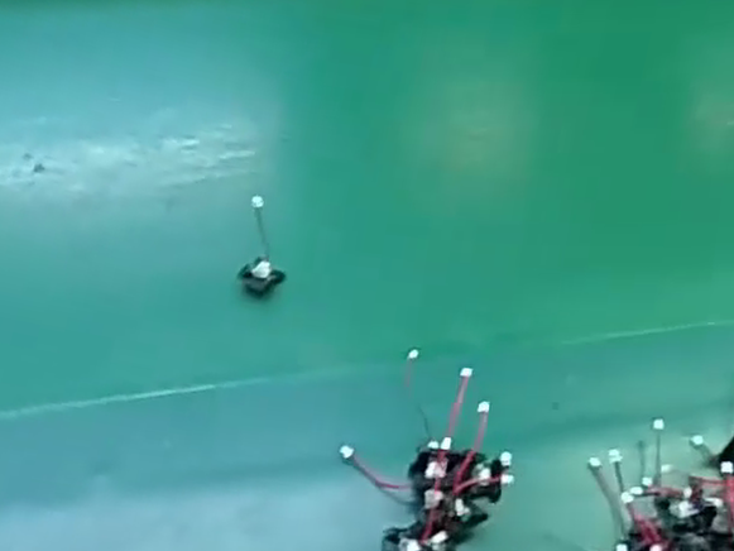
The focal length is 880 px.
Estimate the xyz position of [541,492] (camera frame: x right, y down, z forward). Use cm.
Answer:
(8.8, 10.9, 45.3)

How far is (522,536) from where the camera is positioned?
1.435 ft

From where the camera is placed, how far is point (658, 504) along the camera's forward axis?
0.440m

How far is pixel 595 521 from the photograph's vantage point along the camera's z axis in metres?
0.445

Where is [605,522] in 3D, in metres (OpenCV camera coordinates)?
(0.118, 0.122, 0.444)

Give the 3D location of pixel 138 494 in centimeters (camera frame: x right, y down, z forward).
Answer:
(-11.5, 11.0, 44.6)

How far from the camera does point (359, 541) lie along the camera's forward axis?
1.410 ft

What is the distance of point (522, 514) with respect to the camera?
1.458ft

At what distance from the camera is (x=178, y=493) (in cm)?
44.7

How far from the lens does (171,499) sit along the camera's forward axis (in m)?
0.446

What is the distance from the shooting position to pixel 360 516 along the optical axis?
1.426 feet

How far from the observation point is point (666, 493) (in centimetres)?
44.8

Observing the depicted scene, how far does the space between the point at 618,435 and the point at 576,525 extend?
6.4 centimetres
